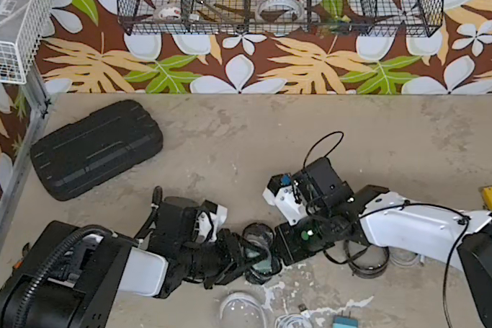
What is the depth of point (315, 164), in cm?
79.4
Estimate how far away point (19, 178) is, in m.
1.149
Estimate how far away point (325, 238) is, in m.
0.823
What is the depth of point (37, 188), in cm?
105.3
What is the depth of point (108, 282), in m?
0.530
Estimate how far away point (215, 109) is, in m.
1.218
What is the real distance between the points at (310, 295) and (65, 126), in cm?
60.6
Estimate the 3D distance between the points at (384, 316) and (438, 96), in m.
0.578
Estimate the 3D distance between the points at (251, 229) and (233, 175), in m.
0.172
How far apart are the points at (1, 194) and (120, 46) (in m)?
0.404
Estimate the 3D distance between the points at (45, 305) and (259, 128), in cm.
74.3
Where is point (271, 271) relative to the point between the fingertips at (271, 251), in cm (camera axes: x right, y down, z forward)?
0.1, 3.3, -0.9
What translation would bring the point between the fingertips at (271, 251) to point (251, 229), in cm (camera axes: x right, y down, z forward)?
-3.7, -3.9, 1.2
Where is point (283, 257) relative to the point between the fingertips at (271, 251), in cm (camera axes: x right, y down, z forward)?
1.9, -0.9, -9.6
